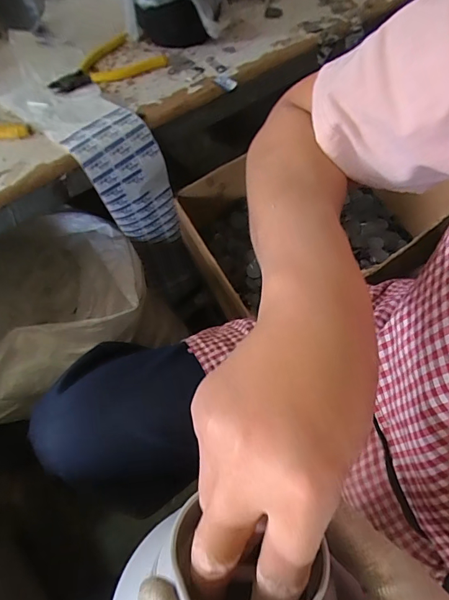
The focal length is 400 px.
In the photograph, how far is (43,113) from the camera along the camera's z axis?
1.863 feet

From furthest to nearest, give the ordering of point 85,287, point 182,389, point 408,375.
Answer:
point 85,287, point 182,389, point 408,375

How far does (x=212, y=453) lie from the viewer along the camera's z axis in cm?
15.9

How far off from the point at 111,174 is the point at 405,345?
17.20 inches

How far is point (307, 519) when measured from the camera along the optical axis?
14.2cm

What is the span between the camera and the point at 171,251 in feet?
2.739

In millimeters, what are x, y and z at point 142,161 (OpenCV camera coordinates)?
(-113, -193, 562)

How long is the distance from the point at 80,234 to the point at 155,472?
46.6 centimetres

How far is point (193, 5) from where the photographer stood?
23.85 inches

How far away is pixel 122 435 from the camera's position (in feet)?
1.192

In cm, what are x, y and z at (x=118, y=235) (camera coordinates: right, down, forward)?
(-18.2, -11.0, 69.4)

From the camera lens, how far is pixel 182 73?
61.6cm

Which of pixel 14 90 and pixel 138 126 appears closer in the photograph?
pixel 138 126

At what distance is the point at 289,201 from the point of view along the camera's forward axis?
0.828 feet

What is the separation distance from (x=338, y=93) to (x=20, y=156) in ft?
1.377

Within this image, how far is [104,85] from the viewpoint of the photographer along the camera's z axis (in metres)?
0.604

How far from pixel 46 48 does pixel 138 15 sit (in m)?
0.178

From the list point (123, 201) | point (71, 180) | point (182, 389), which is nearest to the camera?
point (182, 389)

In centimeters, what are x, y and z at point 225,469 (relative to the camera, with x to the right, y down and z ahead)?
(0.0, 6.5, 15.4)

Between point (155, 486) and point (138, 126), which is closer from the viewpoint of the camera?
point (155, 486)

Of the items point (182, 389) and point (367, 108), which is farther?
point (182, 389)

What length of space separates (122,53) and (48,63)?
0.389 ft

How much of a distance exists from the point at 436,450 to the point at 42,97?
654 millimetres
